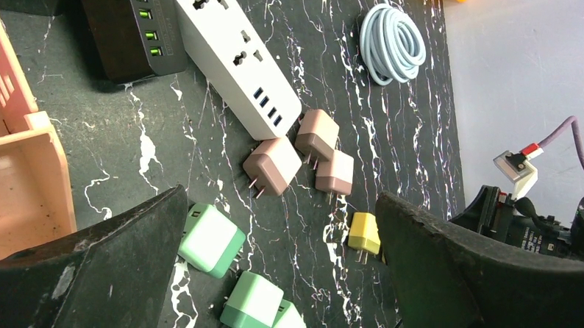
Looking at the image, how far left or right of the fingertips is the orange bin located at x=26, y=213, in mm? left 145 mm
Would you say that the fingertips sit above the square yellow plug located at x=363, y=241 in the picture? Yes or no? yes
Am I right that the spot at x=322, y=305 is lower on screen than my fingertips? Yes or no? yes
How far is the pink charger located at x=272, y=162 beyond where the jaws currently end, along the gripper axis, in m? about 0.093 m
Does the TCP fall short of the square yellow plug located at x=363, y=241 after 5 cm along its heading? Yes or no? yes
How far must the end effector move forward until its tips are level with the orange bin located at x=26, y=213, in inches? about 0.3 in
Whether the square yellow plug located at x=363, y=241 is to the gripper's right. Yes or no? yes
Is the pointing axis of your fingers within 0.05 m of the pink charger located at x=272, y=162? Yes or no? no
